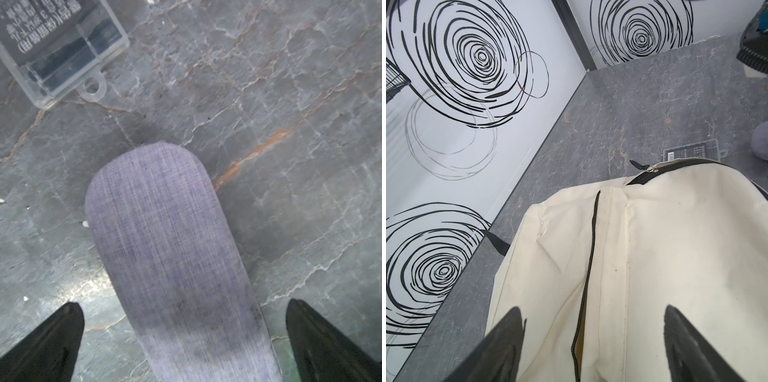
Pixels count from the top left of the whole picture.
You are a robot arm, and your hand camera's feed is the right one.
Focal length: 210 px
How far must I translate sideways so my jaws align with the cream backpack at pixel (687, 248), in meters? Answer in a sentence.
Seen from the wrist camera, the cream backpack at pixel (687, 248) is offset from the fingertips by 0.109 m right.

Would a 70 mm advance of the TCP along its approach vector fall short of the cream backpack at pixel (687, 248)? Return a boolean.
True

